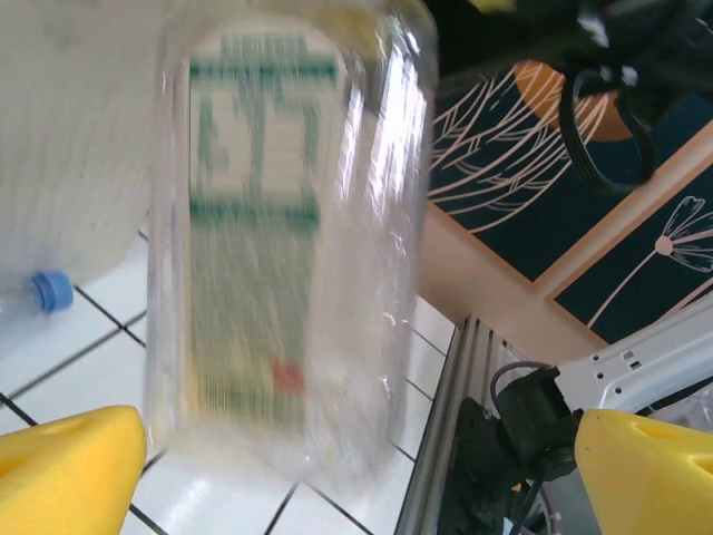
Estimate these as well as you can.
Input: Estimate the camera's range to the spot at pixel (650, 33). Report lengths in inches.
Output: 5.7 in.
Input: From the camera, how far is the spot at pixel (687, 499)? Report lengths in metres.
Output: 0.065 m.
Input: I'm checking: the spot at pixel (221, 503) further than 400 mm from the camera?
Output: No.
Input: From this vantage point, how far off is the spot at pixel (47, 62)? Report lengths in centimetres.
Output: 22.6 cm.
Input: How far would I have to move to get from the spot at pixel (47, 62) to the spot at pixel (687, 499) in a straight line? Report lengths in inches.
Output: 11.8 in.
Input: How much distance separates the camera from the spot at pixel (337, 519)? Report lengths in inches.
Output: 14.4 in.
